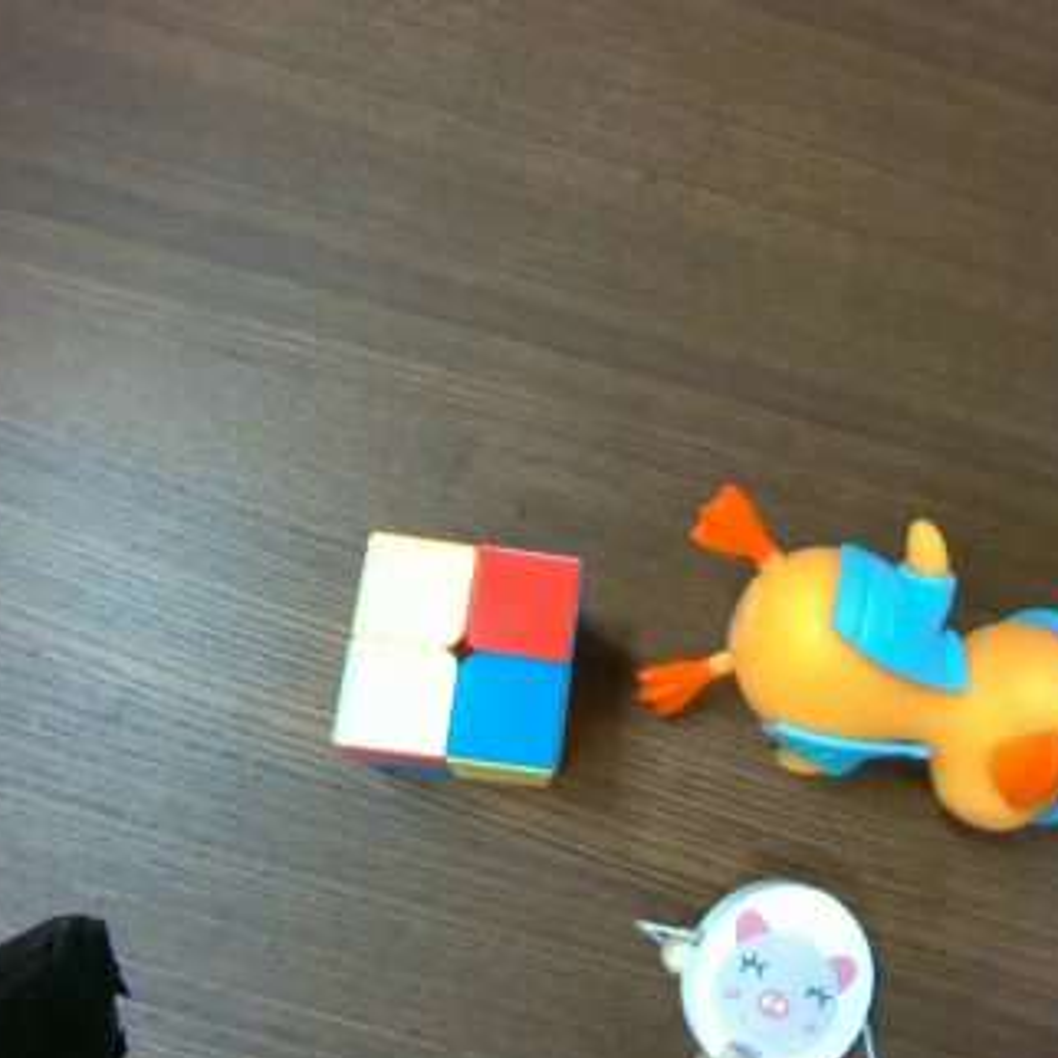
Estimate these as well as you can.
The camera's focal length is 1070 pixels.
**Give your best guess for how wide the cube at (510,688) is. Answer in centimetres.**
roughly 2.3 cm

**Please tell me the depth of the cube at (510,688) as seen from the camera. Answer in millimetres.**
roughly 238 mm

